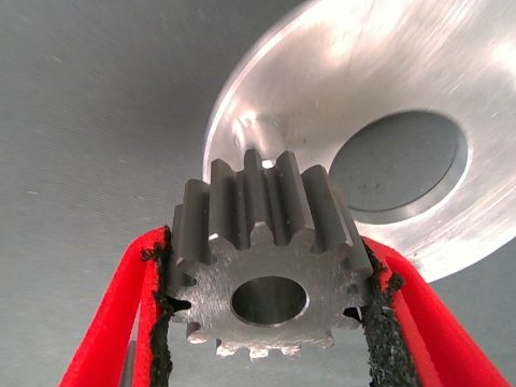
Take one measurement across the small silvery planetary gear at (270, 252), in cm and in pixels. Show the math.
Physical size ≈ 4.2 cm
Edge pixels: (267, 355), (273, 165)
Apparent size = sqrt((273 - 267)^2 + (355 - 165)^2) = 190 px
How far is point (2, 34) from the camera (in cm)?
11.6
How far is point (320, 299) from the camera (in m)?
0.081
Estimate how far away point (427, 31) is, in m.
0.121
